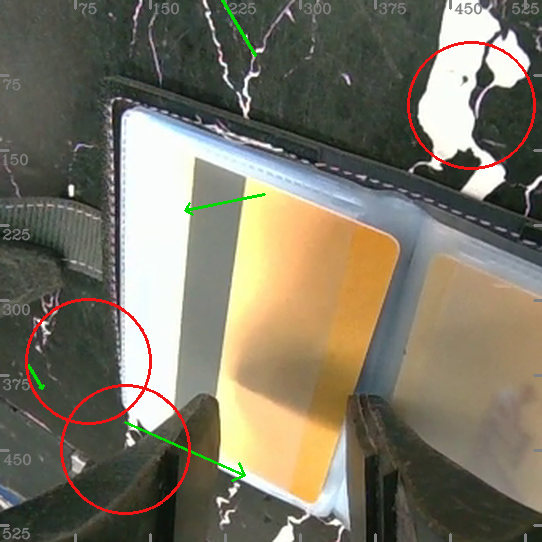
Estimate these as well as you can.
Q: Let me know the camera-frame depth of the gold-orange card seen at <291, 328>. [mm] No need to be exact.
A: 146
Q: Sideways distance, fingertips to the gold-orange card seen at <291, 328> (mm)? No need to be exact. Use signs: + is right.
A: 3
